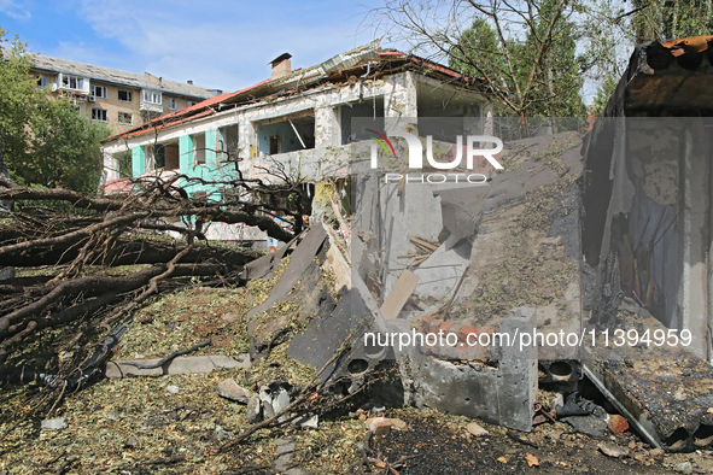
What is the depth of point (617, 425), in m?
3.363
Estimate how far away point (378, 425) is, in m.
3.312
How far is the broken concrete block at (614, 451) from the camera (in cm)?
309.6
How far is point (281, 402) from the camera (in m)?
3.416
